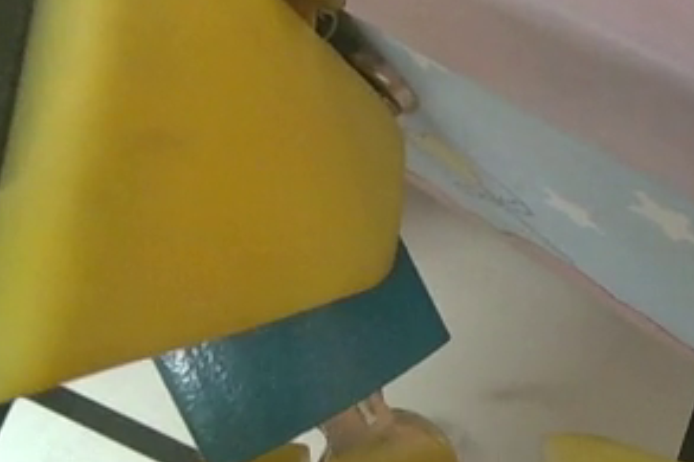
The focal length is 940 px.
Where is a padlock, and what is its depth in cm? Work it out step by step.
Position in the image: (318, 377)
Edges: (184, 419), (430, 296)
Span in pixels = √((430 − 184)² + (419 − 296)²) = 275 px
Physical span ≈ 2.5 cm
Depth = focal length × physical span ÷ span in pixels = 940 × 2.5 ÷ 275 = 8.5 cm
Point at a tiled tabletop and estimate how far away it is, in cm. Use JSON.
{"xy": [598, 349], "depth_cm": 13.8}
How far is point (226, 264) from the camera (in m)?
0.065
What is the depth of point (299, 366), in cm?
8.1
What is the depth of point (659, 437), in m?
0.133
